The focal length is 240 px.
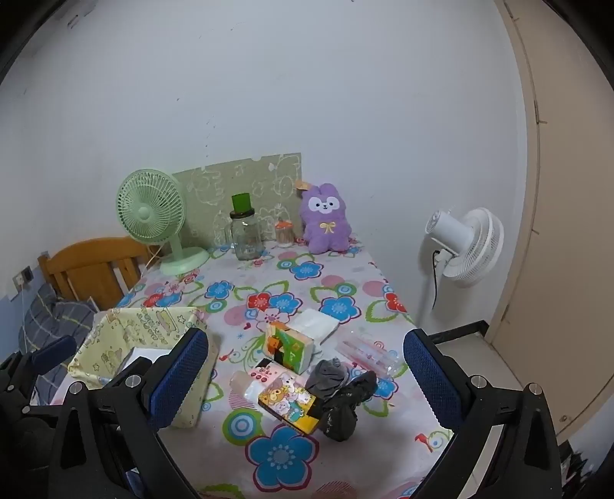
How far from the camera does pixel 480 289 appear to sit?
99.8 cm

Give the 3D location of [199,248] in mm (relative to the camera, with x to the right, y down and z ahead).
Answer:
(-361, -52, 755)

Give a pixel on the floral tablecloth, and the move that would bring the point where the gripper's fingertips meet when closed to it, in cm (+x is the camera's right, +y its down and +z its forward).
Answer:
(269, 291), offset (-8.1, 2.8, 39.4)

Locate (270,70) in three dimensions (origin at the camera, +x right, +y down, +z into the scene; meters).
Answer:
(-0.108, -0.602, 0.554)

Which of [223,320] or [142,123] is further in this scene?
[142,123]

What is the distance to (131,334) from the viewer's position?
1.101 feet

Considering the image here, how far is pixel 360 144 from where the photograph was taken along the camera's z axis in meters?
0.685

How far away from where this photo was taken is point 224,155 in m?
0.672

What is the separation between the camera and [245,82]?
56.6 cm

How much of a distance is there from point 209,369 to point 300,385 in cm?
14.6

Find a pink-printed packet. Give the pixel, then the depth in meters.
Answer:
[265, 374], 0.312 meters

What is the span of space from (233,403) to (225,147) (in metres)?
0.699

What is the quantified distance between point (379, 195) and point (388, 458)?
75.4 cm

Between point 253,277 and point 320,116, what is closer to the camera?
point 253,277

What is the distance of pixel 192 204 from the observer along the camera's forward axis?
2.405 ft

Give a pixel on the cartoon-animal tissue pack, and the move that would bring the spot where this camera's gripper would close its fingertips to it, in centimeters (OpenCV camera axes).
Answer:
[290,403], offset (-1.8, 12.6, 11.0)

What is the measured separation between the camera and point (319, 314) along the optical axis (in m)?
0.400

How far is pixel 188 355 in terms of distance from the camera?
0.088m

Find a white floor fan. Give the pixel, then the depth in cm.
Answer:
(466, 245), 64.0 cm

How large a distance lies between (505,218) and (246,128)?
1.185 metres

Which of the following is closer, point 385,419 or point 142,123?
point 385,419
